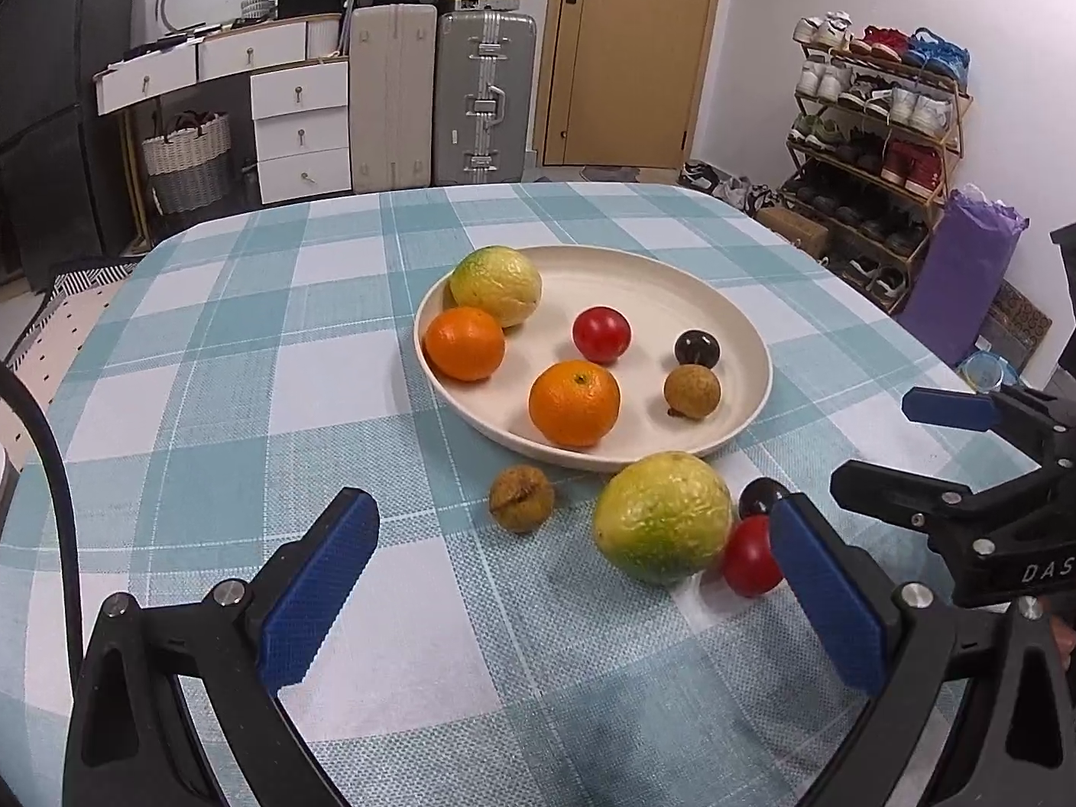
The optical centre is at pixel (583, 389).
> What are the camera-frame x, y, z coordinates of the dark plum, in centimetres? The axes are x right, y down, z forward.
(8.8, 6.4, 19.8)
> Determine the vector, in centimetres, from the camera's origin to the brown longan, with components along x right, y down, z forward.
(-2.1, 5.6, 17.8)
